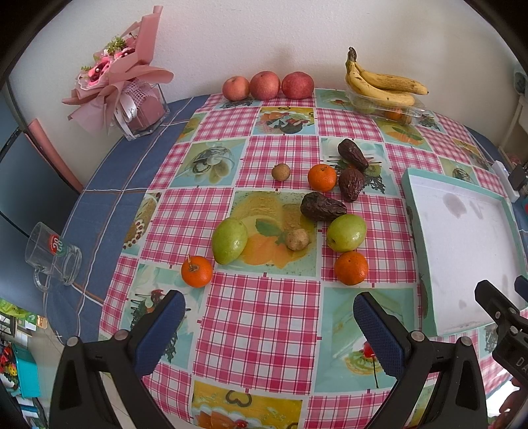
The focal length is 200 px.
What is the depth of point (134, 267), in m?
0.243
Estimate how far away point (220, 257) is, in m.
0.212
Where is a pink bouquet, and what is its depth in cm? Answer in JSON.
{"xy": [125, 94], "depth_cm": 28.3}
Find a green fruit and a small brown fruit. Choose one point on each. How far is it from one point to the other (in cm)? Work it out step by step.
Green fruit: pixel (230, 236), depth: about 21.1 cm
Small brown fruit: pixel (297, 239), depth: about 21.4 cm
Offset across the image: about 7.2 cm
Depth offset = 21.4 - 21.1 = 0.3 cm
Straight-line distance = sqrt(offset across the image^2 + depth offset^2) = sqrt(7.2^2 + 0.3^2) = 7.2 cm
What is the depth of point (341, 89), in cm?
42.2
